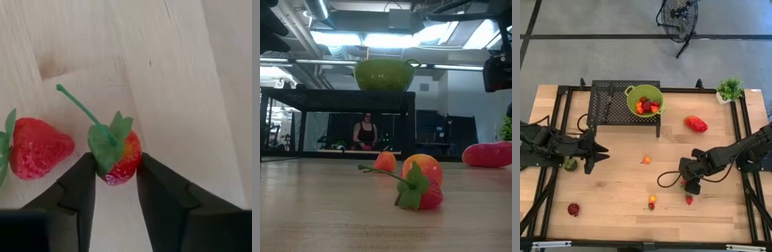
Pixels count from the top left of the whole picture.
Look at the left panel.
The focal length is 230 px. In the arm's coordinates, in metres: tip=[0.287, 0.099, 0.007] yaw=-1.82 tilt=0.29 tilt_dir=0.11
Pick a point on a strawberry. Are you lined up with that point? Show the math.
Strawberry: at (115, 155)
Where the gripper would land: (118, 163)
Error right in the picture ~ -0.001 m
Error up in the picture ~ 0.007 m
Picture right, in the arm's axes = (cos(yaw), sin(yaw)) = (cos(-1.82), sin(-1.82)) = (-0.247, -0.969)
Picture up, in the arm's axes = (-sin(yaw), cos(yaw)) = (0.969, -0.247)
Move = error right * picture right + error up * picture up = -0.001 * (-0.247, -0.969) + 0.007 * (0.969, -0.247) = (0.007, -0.001) m
Goal = tip + move = (0.287, 0.099) + (0.007, -0.001) = (0.294, 0.098) m
Length of the move = sqrt(0.007**2 + (-0.001)**2) = 0.007 m
Lined up (within 0.02 m)? 0.007 < 0.02, so yes
